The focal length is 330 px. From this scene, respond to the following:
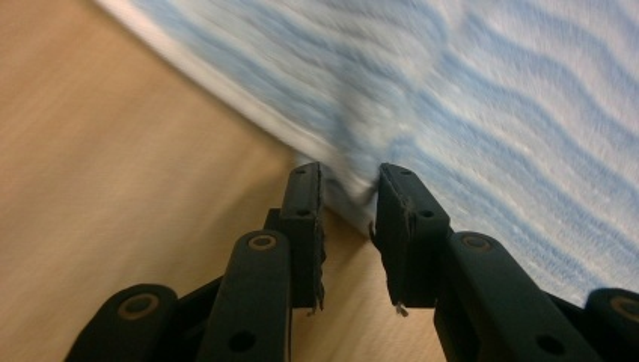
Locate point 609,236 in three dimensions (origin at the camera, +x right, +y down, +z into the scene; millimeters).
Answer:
(95, 18, 106)

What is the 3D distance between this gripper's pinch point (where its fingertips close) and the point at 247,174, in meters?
0.04

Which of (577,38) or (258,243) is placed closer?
(258,243)

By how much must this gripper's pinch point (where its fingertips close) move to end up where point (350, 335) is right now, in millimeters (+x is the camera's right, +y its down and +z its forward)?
(1, 47, 2)

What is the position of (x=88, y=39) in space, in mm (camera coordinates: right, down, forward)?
(-82, -50, 115)

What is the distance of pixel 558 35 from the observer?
109 mm

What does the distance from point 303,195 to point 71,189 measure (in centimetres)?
8.7

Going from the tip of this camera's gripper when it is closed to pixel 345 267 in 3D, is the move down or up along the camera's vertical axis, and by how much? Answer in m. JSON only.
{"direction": "down", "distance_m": 0.024}

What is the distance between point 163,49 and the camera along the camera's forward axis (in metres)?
0.12

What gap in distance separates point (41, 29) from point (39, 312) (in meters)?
0.10

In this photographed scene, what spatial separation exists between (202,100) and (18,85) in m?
0.07

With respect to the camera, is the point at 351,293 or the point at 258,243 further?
the point at 351,293

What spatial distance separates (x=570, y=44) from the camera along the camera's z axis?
109 millimetres

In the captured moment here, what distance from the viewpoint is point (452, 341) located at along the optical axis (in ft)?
0.22

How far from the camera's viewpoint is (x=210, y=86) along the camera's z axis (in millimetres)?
101

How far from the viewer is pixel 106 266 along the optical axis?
0.11 metres

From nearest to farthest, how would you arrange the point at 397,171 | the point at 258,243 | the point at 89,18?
the point at 258,243, the point at 397,171, the point at 89,18

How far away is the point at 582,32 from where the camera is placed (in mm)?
109

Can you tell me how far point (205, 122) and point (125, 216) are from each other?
4.2 centimetres

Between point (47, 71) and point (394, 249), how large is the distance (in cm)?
13.1

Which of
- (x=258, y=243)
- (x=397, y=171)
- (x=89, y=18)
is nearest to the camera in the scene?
(x=258, y=243)

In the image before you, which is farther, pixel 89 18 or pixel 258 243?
pixel 89 18

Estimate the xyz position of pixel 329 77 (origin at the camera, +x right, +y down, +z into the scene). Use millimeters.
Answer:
(3, -32, 100)

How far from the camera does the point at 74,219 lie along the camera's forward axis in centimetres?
11.1

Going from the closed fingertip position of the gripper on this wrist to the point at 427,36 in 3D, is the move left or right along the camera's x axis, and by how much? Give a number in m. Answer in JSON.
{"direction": "right", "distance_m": 0.024}

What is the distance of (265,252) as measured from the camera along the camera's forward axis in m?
0.07

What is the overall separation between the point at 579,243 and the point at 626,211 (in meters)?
0.02
